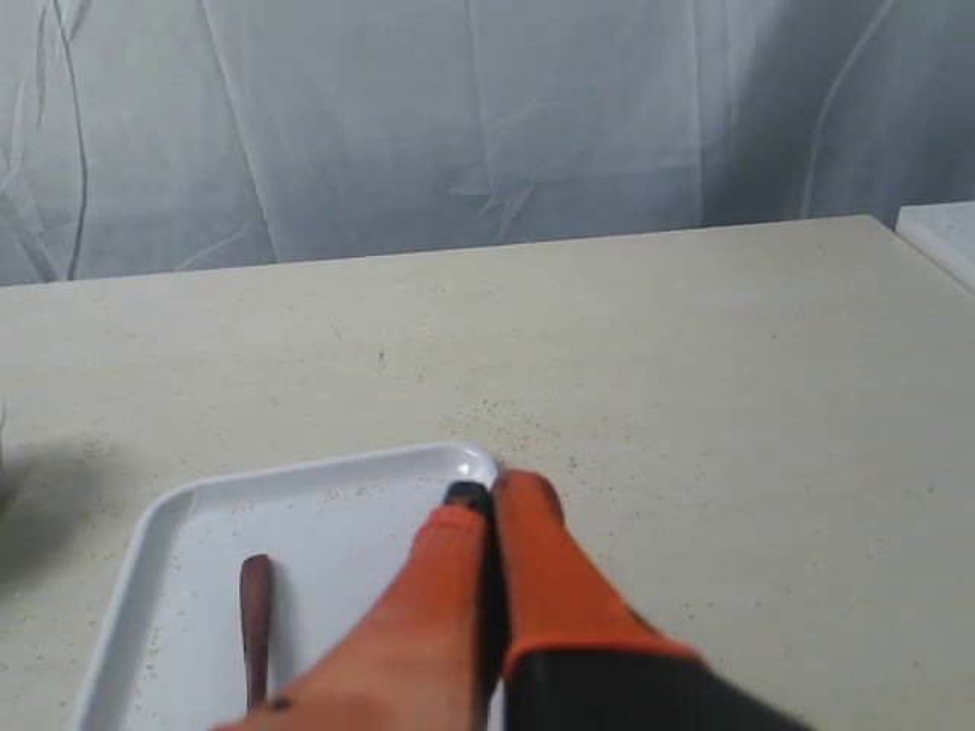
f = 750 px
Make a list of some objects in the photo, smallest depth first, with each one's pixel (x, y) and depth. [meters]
- white plastic tray: [168, 657], 0.346 m
- brown handle: [256, 582], 0.372 m
- gray plastic sheet: [137, 136], 0.763 m

